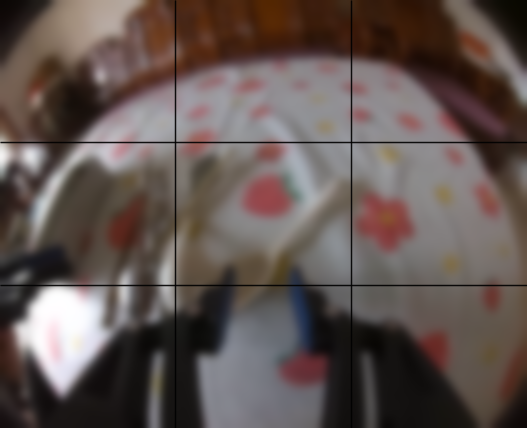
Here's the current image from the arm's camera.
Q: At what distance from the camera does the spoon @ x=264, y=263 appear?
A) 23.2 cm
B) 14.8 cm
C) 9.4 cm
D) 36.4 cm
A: B)
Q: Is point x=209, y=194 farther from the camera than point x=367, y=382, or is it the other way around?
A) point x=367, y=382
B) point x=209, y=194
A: B)
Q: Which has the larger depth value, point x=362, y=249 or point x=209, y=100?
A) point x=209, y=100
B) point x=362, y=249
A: A)
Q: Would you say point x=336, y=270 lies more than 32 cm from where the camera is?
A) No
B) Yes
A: A)
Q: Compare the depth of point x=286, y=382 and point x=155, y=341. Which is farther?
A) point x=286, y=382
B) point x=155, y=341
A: A)
